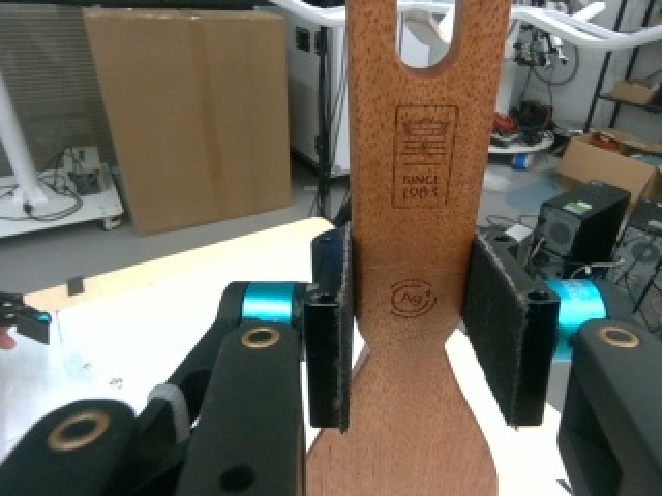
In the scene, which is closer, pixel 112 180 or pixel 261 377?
pixel 261 377

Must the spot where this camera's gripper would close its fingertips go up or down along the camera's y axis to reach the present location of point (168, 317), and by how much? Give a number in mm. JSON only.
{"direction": "down", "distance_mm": 87}

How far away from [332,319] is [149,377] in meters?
0.535

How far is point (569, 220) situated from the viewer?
5.012ft

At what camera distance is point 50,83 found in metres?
2.221

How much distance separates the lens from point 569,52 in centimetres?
287.1

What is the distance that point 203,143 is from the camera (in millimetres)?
1945

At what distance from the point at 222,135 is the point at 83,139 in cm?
91.0

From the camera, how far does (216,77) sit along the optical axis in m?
1.843

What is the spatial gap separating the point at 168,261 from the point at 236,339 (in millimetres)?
743

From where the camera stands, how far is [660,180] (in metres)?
2.070

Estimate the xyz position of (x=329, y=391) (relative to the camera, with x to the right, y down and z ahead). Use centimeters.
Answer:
(0.0, 2.5, 7.7)

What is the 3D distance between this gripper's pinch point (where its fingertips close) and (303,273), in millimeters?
617

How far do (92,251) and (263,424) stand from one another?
205.3 cm

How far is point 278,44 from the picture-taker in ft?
6.216

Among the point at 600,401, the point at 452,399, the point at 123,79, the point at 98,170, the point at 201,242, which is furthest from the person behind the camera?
the point at 98,170

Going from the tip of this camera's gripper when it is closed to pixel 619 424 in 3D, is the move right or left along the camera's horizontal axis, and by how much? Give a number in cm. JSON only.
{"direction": "right", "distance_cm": 1.9}

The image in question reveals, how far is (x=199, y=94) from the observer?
1.847m

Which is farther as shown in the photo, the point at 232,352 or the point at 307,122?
the point at 307,122

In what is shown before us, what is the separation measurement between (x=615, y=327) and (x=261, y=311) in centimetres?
6.0

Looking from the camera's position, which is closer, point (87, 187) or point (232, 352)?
point (232, 352)

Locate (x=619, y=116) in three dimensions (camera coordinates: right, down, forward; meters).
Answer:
(1.837, -0.837, 2.720)

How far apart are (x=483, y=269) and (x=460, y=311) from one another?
0.63 inches

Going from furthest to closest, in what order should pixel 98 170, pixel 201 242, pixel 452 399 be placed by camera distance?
pixel 98 170
pixel 201 242
pixel 452 399

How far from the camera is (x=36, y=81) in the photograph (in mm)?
2191

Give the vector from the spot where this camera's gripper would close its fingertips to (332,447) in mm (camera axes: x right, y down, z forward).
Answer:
(-17, 42, 1)

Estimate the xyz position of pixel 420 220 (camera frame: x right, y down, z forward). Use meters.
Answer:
(0.018, -0.006, 0.090)
